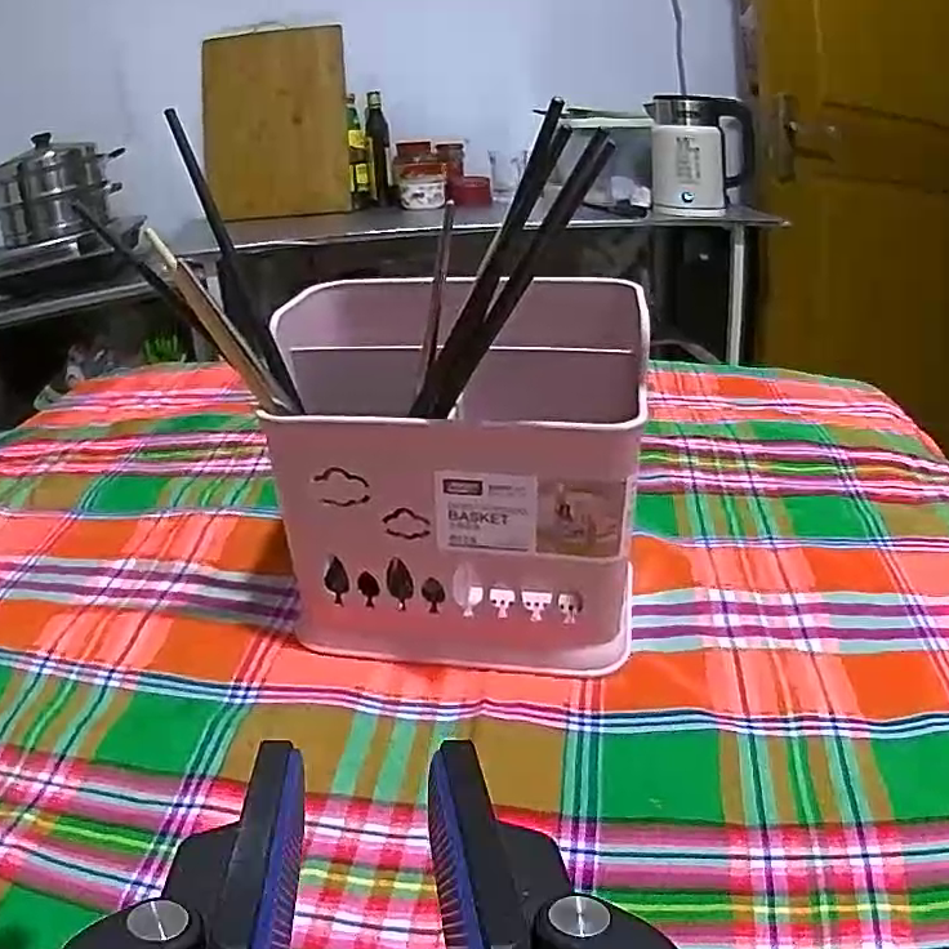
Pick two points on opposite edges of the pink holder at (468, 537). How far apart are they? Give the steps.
Real span: about 13.9 cm
Edge pixels: (271, 456), (636, 479)
Apparent span = sqrt((636 - 271)^2 + (479 - 456)^2) = 366 px
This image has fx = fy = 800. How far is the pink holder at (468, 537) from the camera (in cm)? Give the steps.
Depth = focal length * real span / apparent span = 800 * 13.9 / 366 = 30.4 cm
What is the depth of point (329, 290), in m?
0.355
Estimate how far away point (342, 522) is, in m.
0.316
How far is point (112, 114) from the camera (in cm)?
152.7
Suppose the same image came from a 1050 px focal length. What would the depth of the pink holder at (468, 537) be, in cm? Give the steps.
Depth = focal length * real span / apparent span = 1050 * 13.9 / 366 = 39.9 cm
